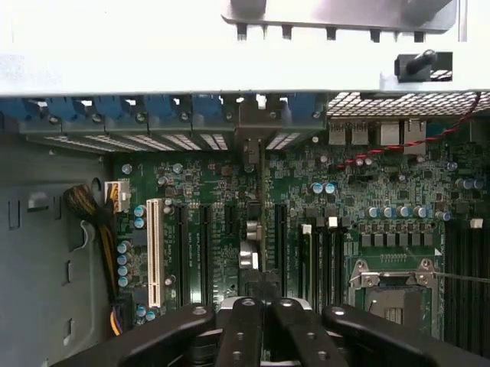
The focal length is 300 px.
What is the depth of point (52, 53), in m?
0.10
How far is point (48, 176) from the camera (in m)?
0.17
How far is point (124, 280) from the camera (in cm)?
24.2
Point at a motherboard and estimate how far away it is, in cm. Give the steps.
Location: (353, 233)
Opposite edges: (117, 221), (446, 236)
Size in the image = √((446 - 117)² + (236 - 221)²) = 329 px
Physical size ≈ 27.6 cm
Depth = focal length × physical size / size in the image = 300 × 27.6 / 329 = 25.2 cm
